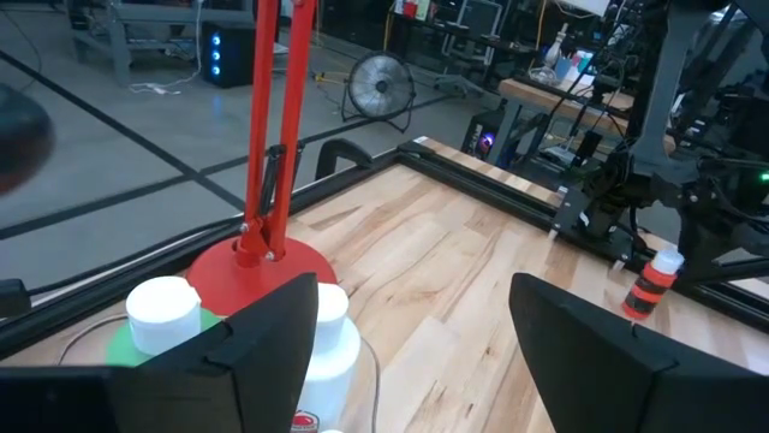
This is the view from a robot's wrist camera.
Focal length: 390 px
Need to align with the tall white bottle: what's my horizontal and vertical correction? 34 mm left, 62 mm down
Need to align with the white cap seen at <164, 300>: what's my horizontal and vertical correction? 104 mm left, 32 mm down
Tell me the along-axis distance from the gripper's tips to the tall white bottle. 60 mm
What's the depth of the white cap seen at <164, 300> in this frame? 163 mm
